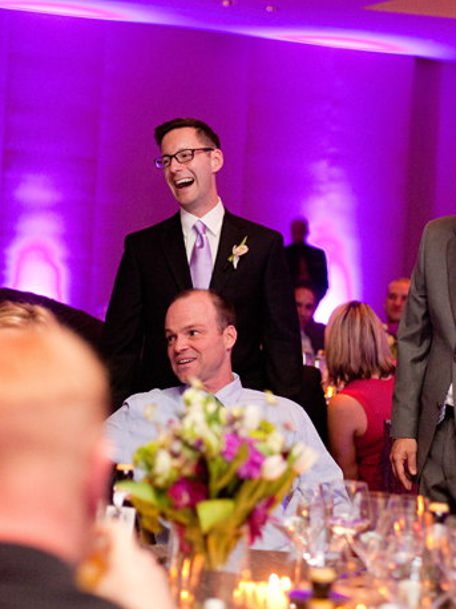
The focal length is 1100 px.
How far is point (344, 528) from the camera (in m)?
2.314
